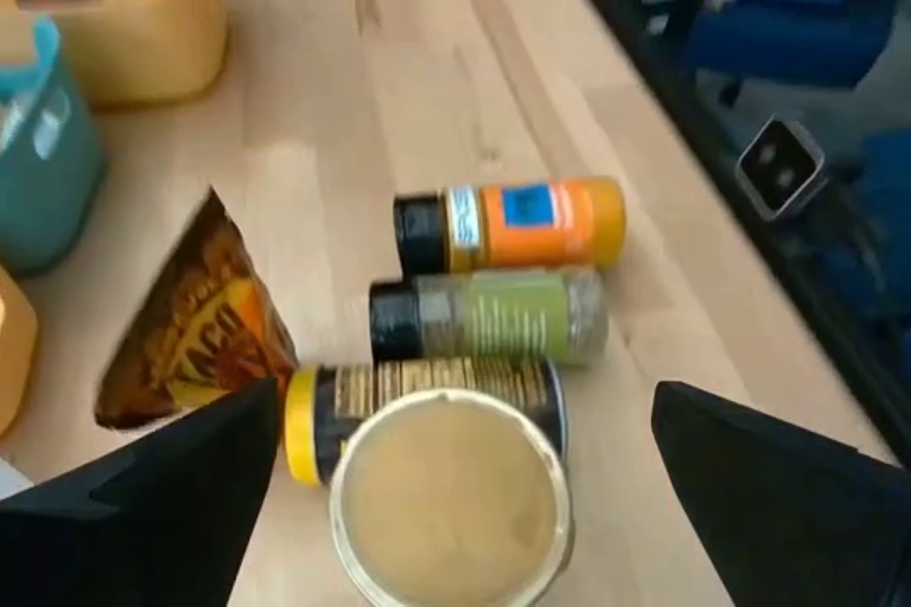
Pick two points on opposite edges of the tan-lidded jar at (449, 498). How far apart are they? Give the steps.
Physical size ≈ 5.8 cm
Edge pixels: (331, 498), (569, 498)
Size in the image = 569 − 331 = 238 px
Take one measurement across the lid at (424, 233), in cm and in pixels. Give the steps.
Physical size ≈ 2.5 cm
Edge pixels: (395, 236), (445, 231)
Size in the image = √((445 − 395)² + (236 − 231)²) = 50 px
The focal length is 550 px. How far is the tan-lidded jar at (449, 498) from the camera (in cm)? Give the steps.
Depth = focal length × physical size ÷ size in the image = 550 × 5.8 ÷ 238 = 13.4 cm
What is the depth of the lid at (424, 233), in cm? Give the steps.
Depth = focal length × physical size ÷ size in the image = 550 × 2.5 ÷ 50 = 27.5 cm
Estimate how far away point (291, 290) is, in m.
0.303
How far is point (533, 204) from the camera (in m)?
0.266
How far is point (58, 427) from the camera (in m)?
0.267
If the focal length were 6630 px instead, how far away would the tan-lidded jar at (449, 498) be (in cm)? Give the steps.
Depth = focal length × physical size ÷ size in the image = 6630 × 5.8 ÷ 238 = 161.6 cm
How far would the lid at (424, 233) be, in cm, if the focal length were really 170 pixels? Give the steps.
Depth = focal length × physical size ÷ size in the image = 170 × 2.5 ÷ 50 = 8.5 cm
